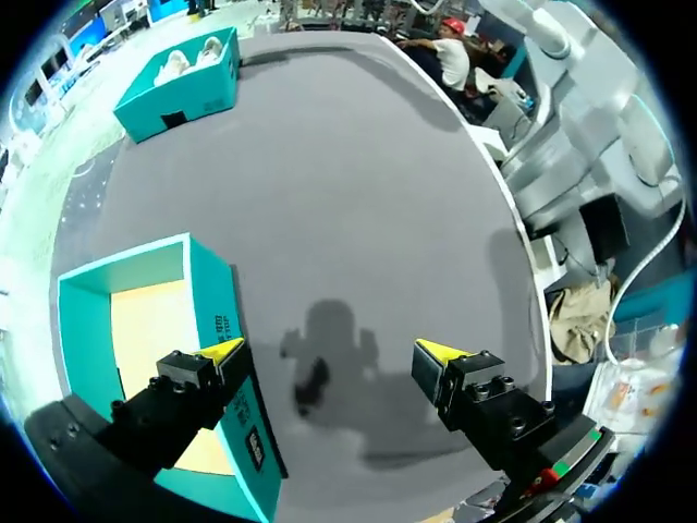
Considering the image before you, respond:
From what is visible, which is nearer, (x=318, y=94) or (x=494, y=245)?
(x=494, y=245)

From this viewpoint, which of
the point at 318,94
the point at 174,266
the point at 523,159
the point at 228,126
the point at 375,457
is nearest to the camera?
the point at 174,266

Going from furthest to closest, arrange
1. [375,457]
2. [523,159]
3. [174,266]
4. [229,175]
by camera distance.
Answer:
[523,159] → [229,175] → [375,457] → [174,266]

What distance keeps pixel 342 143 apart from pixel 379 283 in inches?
11.25

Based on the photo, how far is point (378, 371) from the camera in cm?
31.6

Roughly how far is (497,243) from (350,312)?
349 mm

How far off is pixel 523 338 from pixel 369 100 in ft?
2.196

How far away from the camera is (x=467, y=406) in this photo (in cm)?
5.7

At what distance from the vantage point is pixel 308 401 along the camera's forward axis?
11.45 inches

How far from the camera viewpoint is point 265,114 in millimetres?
423

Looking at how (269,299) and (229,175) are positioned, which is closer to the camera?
(269,299)

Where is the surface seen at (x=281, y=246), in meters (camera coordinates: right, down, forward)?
(-0.092, -0.022, 0.347)

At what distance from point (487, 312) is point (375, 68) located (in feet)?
2.510

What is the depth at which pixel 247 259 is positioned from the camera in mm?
335

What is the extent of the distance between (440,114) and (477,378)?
67.7 cm

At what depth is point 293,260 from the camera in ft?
1.130

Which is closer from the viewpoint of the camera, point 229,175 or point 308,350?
point 308,350

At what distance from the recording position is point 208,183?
0.360 meters

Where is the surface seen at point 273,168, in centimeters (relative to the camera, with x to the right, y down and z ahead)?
(-12.3, -16.9, 38.5)

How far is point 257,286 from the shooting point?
1.071 ft

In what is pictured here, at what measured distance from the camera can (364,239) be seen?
369 millimetres

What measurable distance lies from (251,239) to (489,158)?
2.037 ft

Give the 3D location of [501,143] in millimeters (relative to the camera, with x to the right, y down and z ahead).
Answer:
(837, -615, 870)
